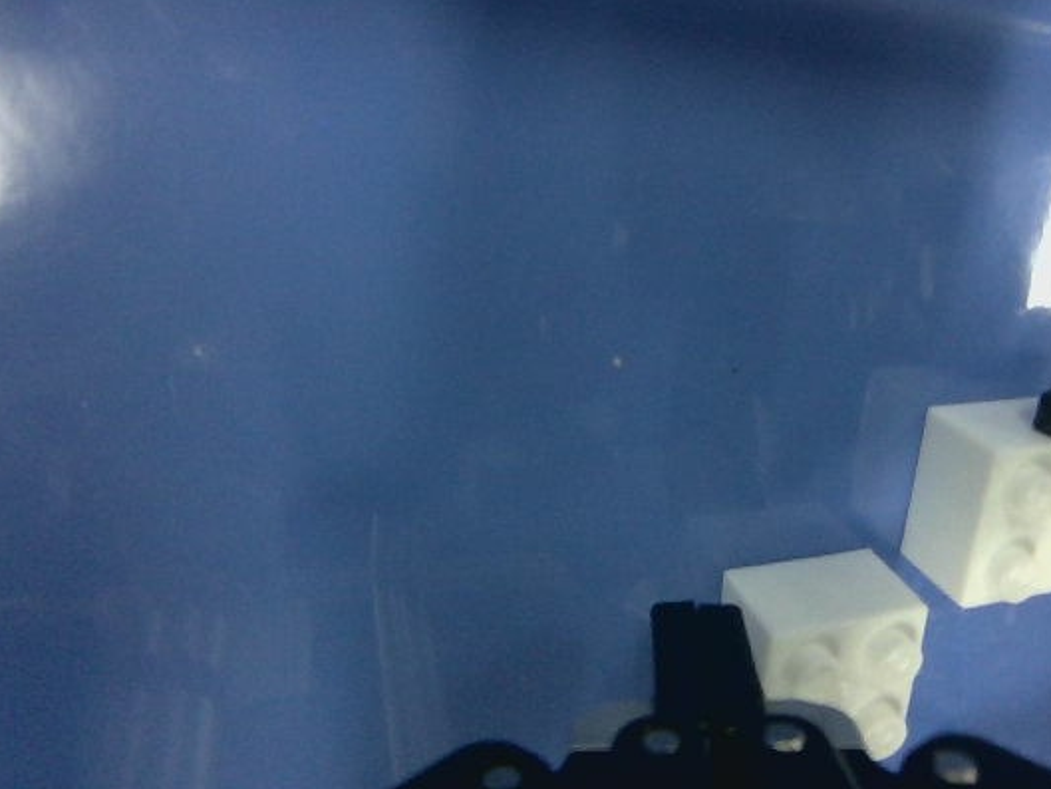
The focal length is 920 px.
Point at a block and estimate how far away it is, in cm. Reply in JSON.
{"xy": [1012, 505], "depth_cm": 16.9}
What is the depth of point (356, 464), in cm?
14.1
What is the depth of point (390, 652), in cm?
15.5
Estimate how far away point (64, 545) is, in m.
0.130
